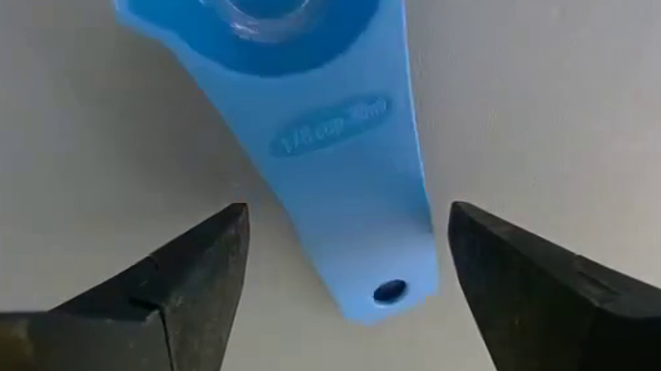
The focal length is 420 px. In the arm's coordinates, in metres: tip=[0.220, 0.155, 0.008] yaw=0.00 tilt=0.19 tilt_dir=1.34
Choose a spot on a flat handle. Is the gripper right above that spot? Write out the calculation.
Flat handle: pixel (353, 221)
Going straight down, the gripper lands at: (362, 231)
Error right in the picture ~ -0.003 m
Error up in the picture ~ 0.003 m
Picture right, in the arm's axes = (cos(yaw), sin(yaw)) = (cos(0.00), sin(0.00)) = (1.000, 0.000)
Picture up, in the arm's axes = (-sin(yaw), cos(yaw)) = (0.000, 1.000)
Move = error right * picture right + error up * picture up = -0.003 * (1.000, 0.000) + 0.003 * (0.000, 1.000) = (-0.003, 0.003) m
New position = tip + move = (0.220, 0.155) + (-0.003, 0.003) = (0.217, 0.158) m
Length of the move = sqrt((-0.003)**2 + 0.003**2) = 0.004 m
Lined up (within 0.02 m)? 0.004 < 0.02, so yes
